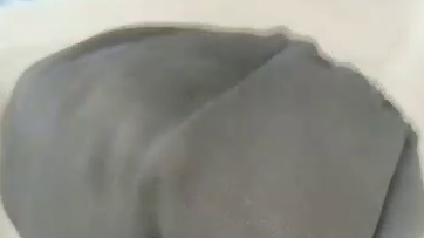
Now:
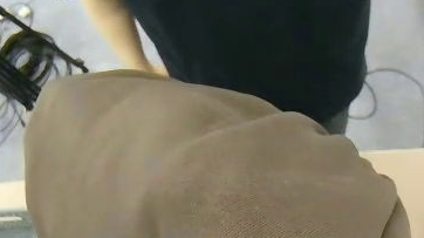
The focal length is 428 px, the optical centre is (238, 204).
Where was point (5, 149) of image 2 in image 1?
out of view
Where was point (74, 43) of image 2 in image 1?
out of view
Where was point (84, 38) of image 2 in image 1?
out of view
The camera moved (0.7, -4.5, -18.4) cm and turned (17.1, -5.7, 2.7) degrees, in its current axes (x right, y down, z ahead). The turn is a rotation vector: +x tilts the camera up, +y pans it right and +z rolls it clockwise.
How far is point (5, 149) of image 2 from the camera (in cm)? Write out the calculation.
Same point in image 1: out of view, so can't triangulate
Depth ≈ 178.7 cm
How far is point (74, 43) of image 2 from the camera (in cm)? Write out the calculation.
Same point in image 1: out of view, so can't triangulate
Depth ≈ 184.7 cm
